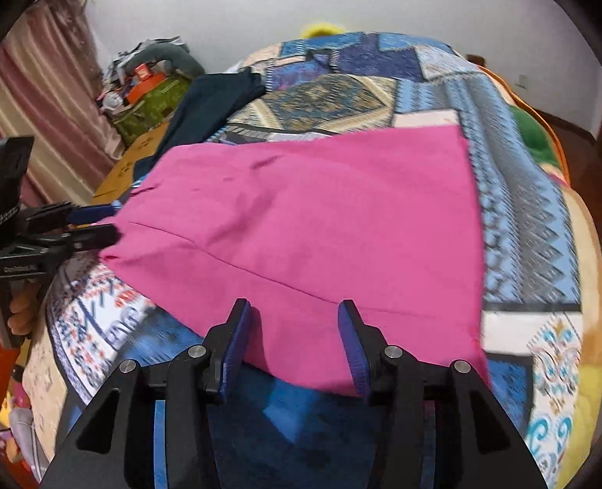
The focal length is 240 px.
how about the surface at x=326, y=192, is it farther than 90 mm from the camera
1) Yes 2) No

1)

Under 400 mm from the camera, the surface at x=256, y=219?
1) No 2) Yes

2)

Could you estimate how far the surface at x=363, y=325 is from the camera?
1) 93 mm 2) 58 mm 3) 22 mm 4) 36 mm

1)

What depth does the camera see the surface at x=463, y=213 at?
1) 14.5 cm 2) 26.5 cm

1)

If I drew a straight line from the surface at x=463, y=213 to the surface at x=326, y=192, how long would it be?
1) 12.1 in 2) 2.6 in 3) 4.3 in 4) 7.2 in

3)

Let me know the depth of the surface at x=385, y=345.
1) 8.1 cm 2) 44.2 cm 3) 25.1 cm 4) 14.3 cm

1)

